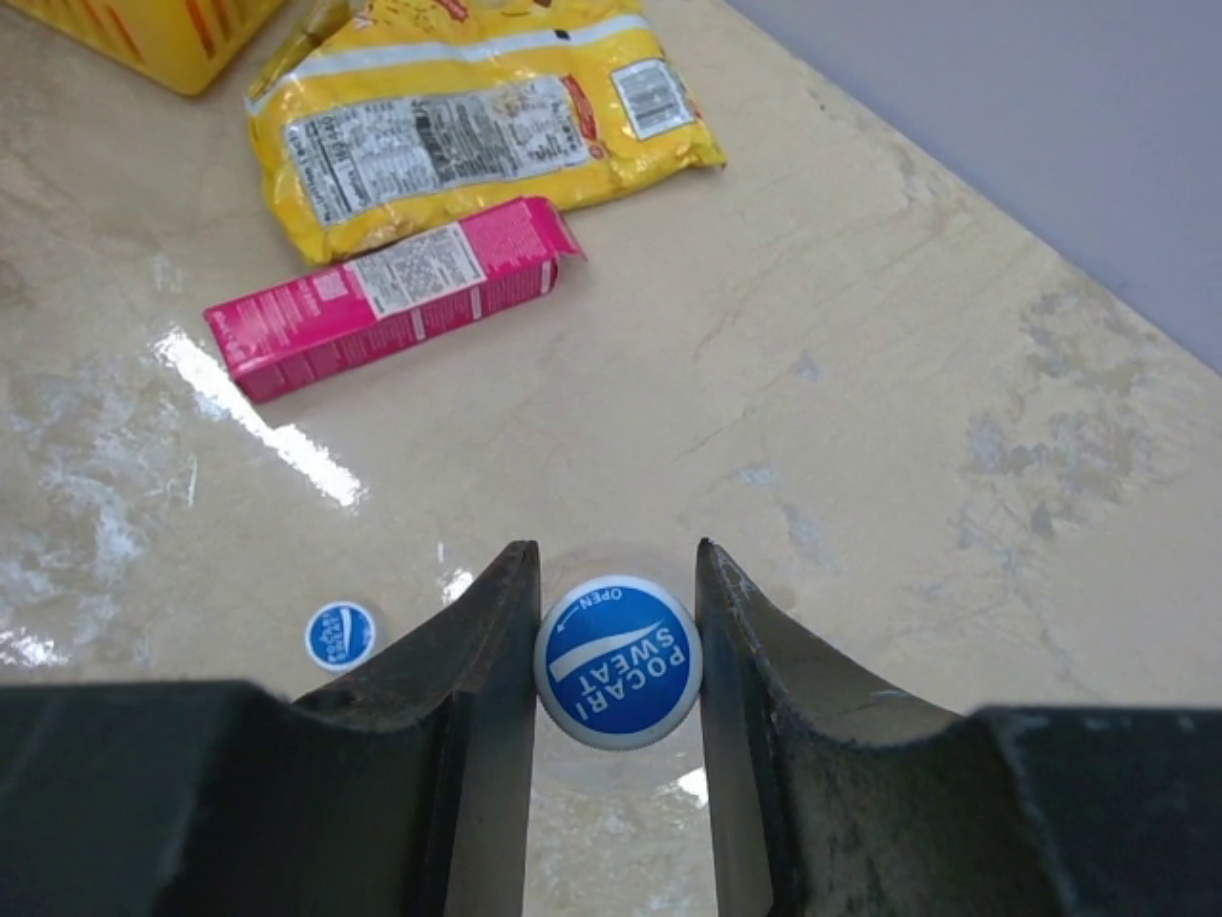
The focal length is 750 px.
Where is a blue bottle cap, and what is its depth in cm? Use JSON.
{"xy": [617, 648], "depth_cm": 11.9}
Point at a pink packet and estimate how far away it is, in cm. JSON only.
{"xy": [308, 329], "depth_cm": 32.9}
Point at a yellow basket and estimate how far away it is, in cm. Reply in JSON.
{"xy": [180, 42], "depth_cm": 34.6}
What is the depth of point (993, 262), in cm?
45.4
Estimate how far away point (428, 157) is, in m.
0.367
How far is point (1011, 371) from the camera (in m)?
0.433
